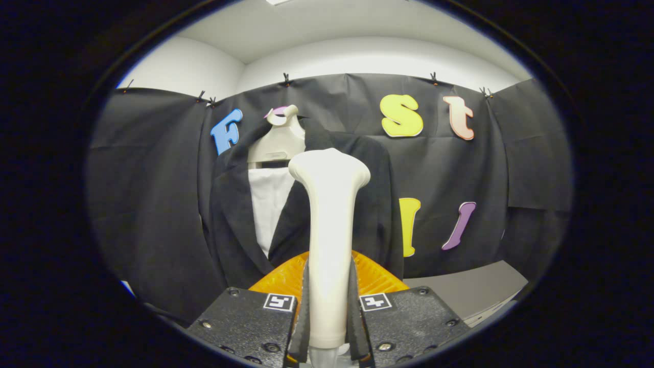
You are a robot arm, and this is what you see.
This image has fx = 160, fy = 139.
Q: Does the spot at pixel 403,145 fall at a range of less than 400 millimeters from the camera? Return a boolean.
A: False
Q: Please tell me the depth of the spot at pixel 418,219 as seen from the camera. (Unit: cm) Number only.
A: 61.1
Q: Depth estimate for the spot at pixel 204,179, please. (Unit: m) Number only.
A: 0.742
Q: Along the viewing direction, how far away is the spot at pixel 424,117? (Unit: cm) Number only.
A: 59.6
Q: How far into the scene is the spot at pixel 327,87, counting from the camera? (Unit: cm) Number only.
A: 68.5
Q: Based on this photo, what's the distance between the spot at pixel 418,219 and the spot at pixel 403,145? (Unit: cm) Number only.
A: 35.8
